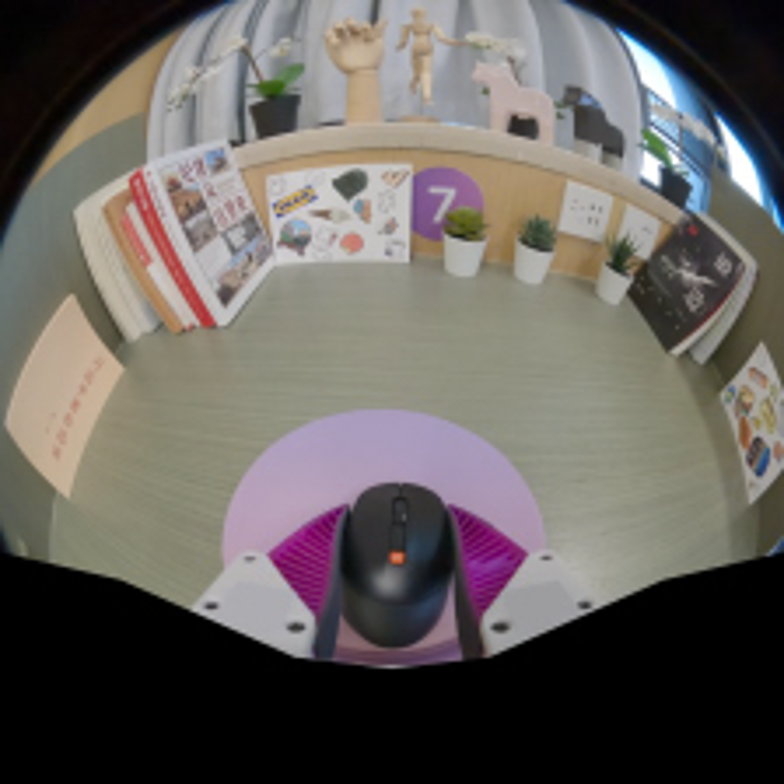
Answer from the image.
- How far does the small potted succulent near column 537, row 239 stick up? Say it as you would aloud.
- Nine centimetres.
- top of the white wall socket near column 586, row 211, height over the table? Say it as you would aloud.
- Sixteen centimetres.
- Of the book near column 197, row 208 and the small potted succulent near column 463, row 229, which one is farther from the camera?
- The small potted succulent.
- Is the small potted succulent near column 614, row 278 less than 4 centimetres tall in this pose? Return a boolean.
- False
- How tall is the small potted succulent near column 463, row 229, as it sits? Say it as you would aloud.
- Nine centimetres.
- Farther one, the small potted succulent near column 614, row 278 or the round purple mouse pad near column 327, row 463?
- The small potted succulent.
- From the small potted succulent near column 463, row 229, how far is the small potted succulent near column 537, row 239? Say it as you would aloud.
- Eleven centimetres.
